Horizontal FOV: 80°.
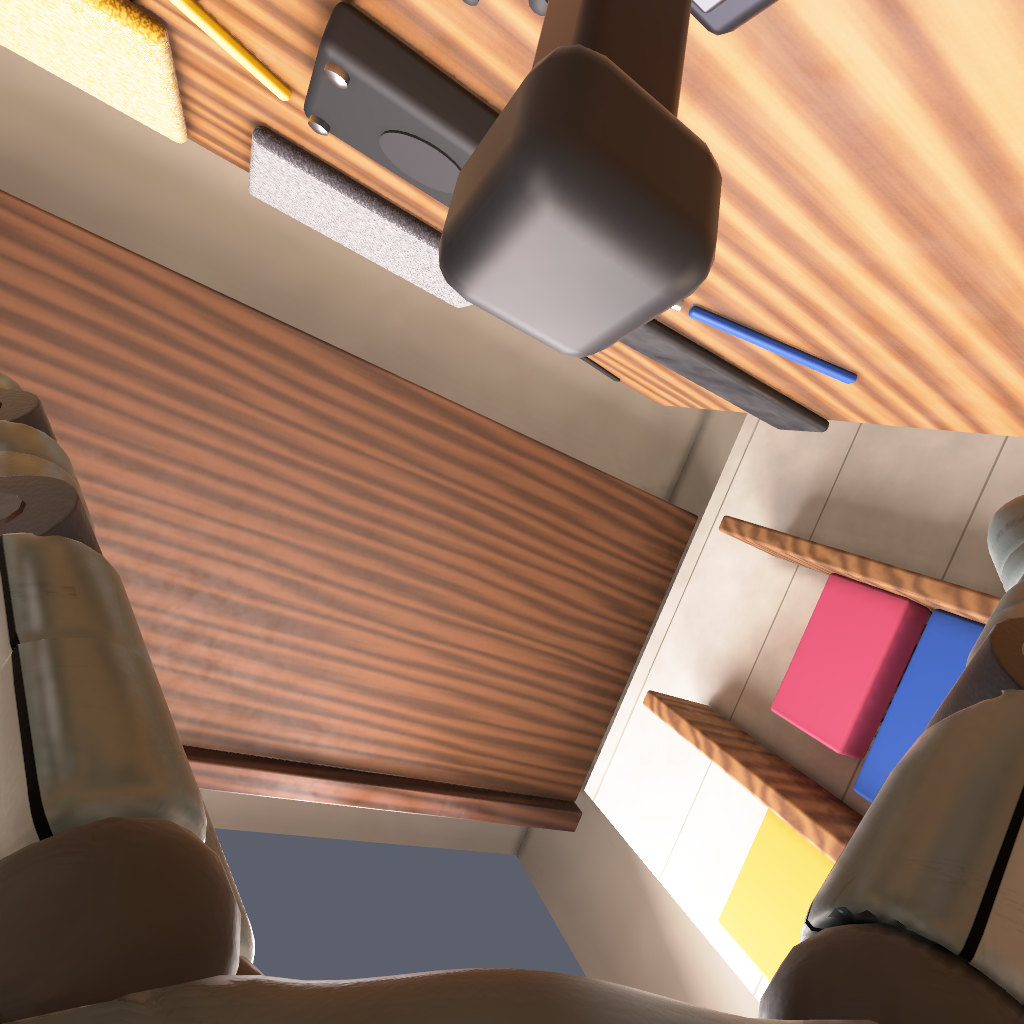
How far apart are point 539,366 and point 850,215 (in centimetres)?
163.0

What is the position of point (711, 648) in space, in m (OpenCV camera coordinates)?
(0.507, 0.347, 1.556)

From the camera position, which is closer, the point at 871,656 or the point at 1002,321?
the point at 1002,321

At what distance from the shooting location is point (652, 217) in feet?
0.27

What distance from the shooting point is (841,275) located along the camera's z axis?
17.64 inches

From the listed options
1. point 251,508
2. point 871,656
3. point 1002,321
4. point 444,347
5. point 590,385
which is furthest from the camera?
point 590,385

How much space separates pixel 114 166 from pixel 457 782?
5.906 feet

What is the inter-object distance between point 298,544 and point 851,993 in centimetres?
149.8

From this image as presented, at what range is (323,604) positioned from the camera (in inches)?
59.07

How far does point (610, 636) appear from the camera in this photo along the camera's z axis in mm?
1883

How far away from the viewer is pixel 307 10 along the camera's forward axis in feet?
1.31

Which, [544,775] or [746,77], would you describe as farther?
[544,775]

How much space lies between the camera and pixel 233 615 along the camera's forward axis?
1.42m

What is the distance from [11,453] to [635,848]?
1743 millimetres

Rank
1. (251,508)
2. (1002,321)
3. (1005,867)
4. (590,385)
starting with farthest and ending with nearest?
(590,385) → (251,508) → (1002,321) → (1005,867)

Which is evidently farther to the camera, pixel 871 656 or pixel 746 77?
pixel 871 656

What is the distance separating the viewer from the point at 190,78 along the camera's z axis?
573 mm

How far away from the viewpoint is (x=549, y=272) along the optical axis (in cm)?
9.1

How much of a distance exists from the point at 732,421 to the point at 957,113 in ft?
6.47

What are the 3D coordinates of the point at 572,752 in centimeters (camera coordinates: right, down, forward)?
(19.0, 75.4, 192.0)

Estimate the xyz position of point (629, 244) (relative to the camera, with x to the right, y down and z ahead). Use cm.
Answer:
(1.6, -3.7, 8.4)

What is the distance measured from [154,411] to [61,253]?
0.32 metres

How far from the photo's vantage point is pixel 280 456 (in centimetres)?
138.9
